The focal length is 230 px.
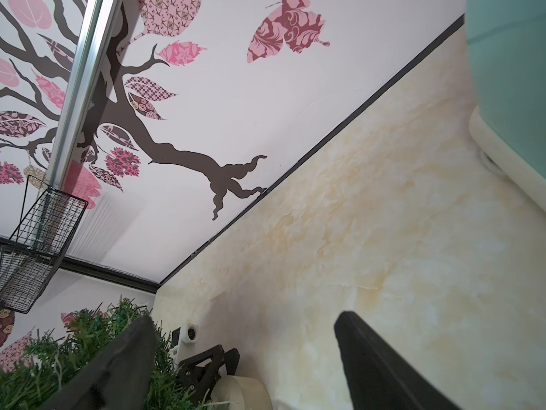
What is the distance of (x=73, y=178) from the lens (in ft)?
1.720

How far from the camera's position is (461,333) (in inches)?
9.31

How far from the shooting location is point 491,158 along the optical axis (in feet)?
0.842

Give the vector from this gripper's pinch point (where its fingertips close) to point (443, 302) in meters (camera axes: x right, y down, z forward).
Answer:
(0.179, 0.043, 0.158)

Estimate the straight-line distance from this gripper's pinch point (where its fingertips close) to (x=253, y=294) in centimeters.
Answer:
38.4

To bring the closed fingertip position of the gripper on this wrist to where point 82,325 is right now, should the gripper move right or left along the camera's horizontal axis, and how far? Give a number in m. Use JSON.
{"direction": "left", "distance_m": 0.201}

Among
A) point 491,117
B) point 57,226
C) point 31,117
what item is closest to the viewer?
point 491,117

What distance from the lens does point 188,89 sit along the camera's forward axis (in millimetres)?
437

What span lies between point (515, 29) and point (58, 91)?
2.016 ft

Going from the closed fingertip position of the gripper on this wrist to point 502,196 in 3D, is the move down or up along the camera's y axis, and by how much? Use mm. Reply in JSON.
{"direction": "up", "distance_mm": 56}

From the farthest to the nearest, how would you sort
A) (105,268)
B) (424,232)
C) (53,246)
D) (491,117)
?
1. (105,268)
2. (53,246)
3. (424,232)
4. (491,117)

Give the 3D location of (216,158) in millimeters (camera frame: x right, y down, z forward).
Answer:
(-143, -107, 551)

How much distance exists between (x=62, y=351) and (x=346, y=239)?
36.7cm

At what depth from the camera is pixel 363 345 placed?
0.084 meters

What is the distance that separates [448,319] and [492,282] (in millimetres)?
49

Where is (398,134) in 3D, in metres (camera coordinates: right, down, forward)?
(0.186, -0.100, 0.370)

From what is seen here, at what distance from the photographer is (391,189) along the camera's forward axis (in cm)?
34.2

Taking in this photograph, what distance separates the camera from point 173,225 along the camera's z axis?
686mm

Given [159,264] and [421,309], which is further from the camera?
[159,264]

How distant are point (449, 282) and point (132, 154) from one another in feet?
1.970

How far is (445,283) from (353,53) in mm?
377

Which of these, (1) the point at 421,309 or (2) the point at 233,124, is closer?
(1) the point at 421,309

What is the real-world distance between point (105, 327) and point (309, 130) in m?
0.481

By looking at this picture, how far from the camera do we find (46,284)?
638 mm

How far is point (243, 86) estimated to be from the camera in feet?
1.474

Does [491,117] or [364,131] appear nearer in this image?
[491,117]

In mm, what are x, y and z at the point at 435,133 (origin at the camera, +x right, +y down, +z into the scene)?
(212, -90, 330)
